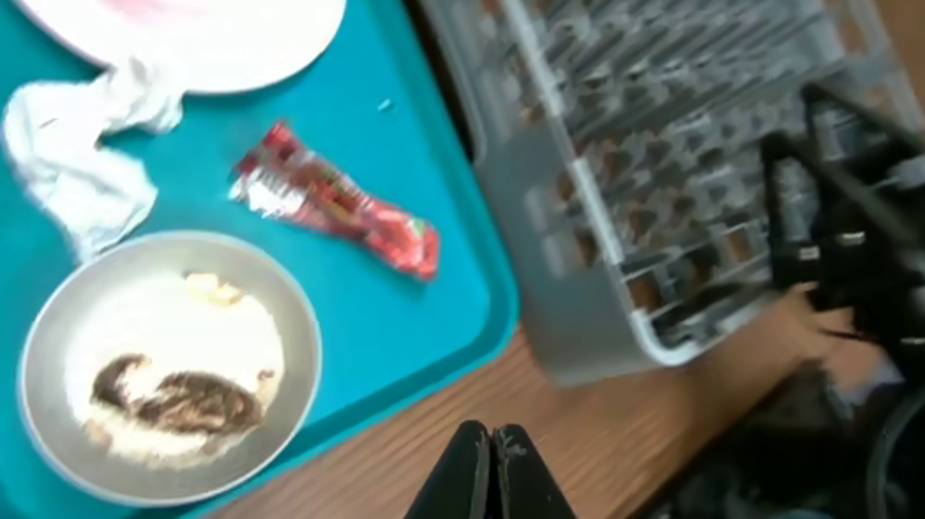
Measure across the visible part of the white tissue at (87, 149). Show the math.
Actual size ≈ 8.8 cm
Opposite edges: (30, 195), (174, 81)
Size in the image = √((174 - 30)² + (195 - 81)²) = 184 px
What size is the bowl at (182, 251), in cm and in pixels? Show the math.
Actual size ≈ 12.4 cm
Opposite edges: (110, 250), (228, 487)
Size in the image = √((228 - 110)² + (487 - 250)²) = 265 px
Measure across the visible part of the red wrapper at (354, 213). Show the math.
Actual size ≈ 13.1 cm
Opposite edges: (247, 154), (437, 260)
Size in the image = √((437 - 247)² + (260 - 154)²) = 218 px
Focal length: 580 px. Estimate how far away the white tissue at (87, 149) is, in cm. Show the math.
Distance from the camera = focal length · actual size / size in the image = 580 · 8.8 / 184 = 27.7 cm
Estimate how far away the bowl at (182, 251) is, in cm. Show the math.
Distance from the camera = focal length · actual size / size in the image = 580 · 12.4 / 265 = 27.1 cm
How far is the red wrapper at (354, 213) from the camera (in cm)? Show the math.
Distance from the camera = focal length · actual size / size in the image = 580 · 13.1 / 218 = 34.9 cm
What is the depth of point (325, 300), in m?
0.344
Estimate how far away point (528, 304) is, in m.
0.403
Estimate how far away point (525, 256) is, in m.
0.393
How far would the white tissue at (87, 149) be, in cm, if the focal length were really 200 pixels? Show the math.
Distance from the camera = focal length · actual size / size in the image = 200 · 8.8 / 184 = 9.6 cm
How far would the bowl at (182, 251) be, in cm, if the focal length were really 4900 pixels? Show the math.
Distance from the camera = focal length · actual size / size in the image = 4900 · 12.4 / 265 = 229.3 cm
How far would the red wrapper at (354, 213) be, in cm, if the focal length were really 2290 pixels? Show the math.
Distance from the camera = focal length · actual size / size in the image = 2290 · 13.1 / 218 = 137.6 cm
